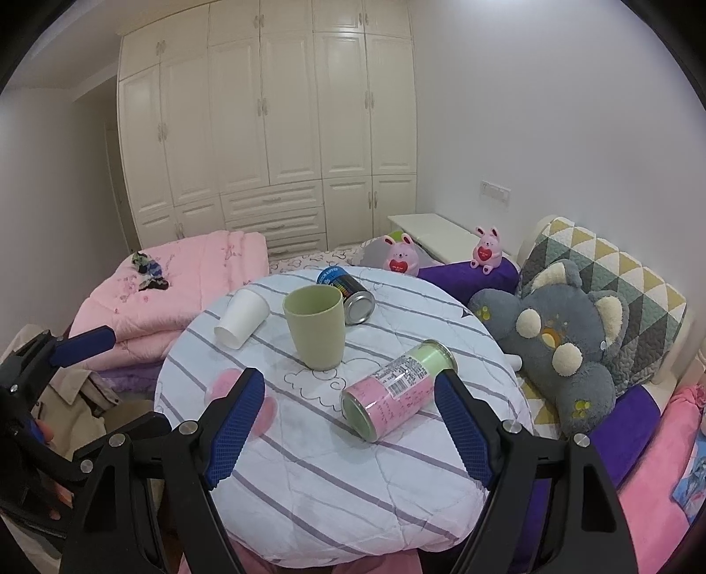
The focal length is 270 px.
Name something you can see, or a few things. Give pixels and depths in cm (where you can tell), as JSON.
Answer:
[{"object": "grey plush", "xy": [556, 336], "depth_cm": 61.0}, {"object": "blue can", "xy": [345, 295]}]

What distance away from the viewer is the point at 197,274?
1.056 meters

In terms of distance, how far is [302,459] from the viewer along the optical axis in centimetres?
25.8

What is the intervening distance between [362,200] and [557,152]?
1.549 m

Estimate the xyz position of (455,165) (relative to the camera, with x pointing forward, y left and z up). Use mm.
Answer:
(1526, -704, 901)

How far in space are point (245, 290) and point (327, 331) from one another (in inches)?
7.38

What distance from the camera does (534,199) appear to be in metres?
0.989

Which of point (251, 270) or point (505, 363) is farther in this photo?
point (251, 270)

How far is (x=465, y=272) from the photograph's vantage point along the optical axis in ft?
2.929

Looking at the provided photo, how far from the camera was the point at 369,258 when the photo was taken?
1.451 m

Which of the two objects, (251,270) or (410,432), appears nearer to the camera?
(410,432)

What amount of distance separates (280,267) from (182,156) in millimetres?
1190

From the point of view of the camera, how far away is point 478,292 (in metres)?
0.880

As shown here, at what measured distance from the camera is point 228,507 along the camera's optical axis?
200 millimetres

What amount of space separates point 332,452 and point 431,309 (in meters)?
0.316

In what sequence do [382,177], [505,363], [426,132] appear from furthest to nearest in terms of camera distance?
1. [382,177]
2. [426,132]
3. [505,363]

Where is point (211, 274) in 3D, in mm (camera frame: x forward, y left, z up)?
(1062, 587, 122)

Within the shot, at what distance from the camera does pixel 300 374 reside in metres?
0.370
